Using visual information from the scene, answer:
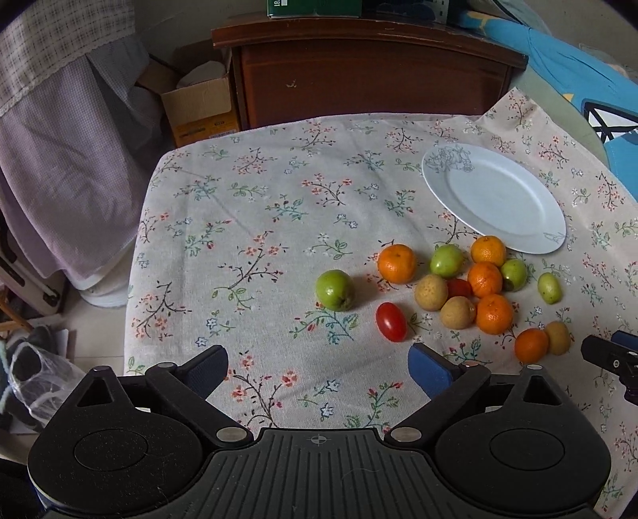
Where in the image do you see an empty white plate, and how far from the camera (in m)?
[495,198], 0.309 m

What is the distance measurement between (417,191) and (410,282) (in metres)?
0.13

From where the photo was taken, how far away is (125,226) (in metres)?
0.47

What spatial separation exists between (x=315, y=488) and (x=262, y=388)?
0.501 feet

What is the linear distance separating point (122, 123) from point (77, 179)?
0.400 ft

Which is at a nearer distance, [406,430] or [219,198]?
[406,430]

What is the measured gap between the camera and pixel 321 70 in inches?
13.00

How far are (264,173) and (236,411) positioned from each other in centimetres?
25.5

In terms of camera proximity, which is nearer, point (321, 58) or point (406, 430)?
point (406, 430)

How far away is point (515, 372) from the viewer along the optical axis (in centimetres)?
19.0

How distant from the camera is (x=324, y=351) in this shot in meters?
0.21

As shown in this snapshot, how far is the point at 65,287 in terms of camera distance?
0.61 m

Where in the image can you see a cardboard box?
(199, 108)

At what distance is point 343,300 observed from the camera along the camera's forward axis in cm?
20.9

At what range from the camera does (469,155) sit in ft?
1.15

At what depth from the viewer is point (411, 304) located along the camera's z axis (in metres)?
0.23

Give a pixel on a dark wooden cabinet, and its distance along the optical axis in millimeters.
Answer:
[371,76], 348 millimeters

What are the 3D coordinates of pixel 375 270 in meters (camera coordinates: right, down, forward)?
(0.047, -0.004, 0.250)

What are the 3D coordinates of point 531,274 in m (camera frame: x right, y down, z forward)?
(0.215, -0.001, 0.247)
